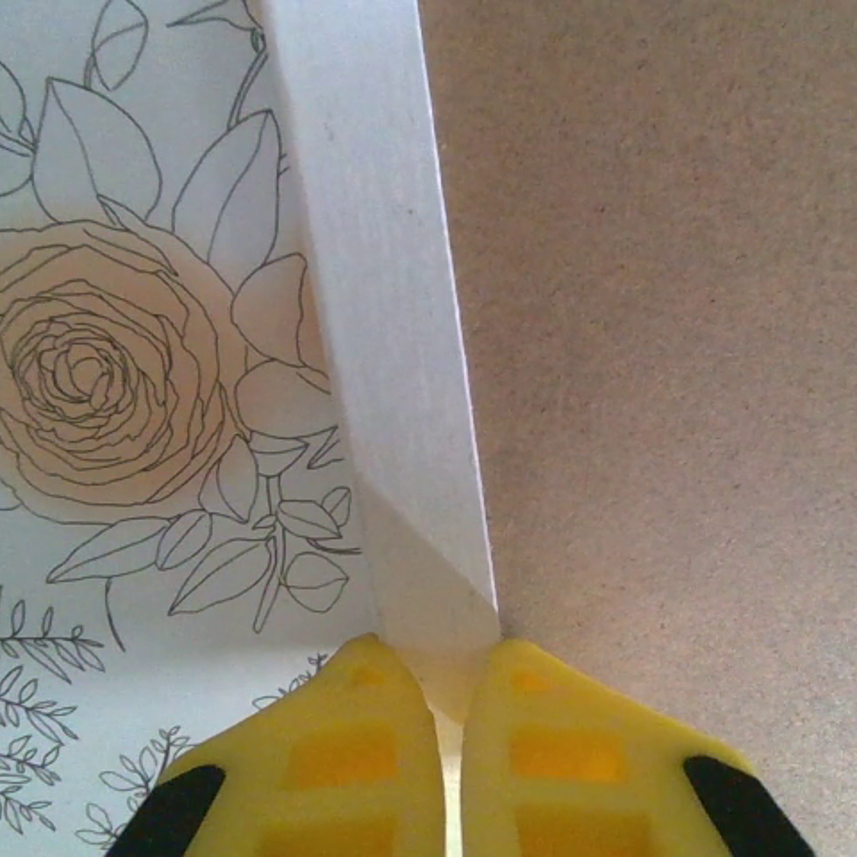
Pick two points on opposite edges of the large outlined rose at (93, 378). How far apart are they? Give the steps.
Real size ≈ 4.0 cm
Endpoints: (68, 223), (116, 519)
Size in the image = √((116 - 68)² + (519 - 223)²) = 300 px
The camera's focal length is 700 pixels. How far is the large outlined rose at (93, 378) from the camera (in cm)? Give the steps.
Distance from the camera = focal length · real size / size in the image = 700 · 4.0 / 300 = 9.3 cm
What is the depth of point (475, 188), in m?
0.09
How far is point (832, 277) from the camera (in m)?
0.10
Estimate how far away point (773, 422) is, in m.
0.10
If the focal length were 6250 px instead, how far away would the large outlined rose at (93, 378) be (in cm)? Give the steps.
Distance from the camera = focal length · real size / size in the image = 6250 · 4.0 / 300 = 83.3 cm
